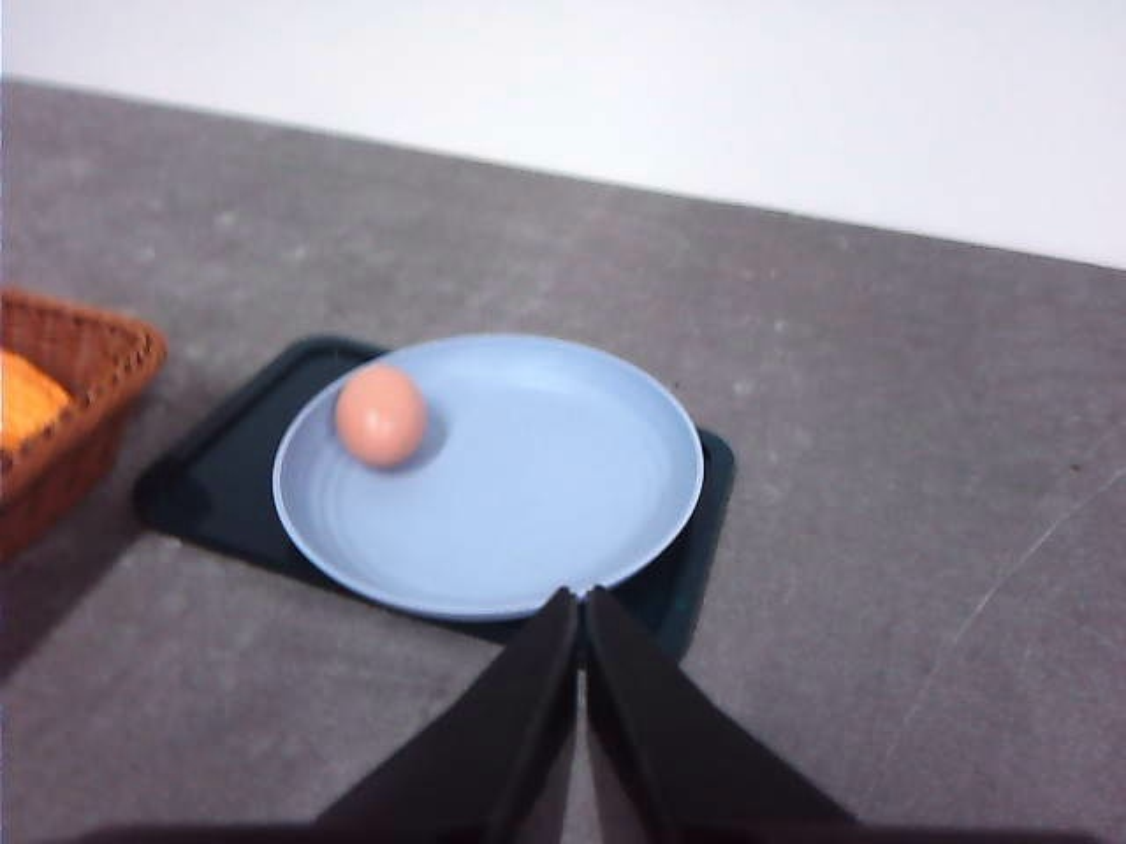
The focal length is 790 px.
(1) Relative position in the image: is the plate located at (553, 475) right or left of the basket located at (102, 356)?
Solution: right
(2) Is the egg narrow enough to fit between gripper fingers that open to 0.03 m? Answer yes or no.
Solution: no
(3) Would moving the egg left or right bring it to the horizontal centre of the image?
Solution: right
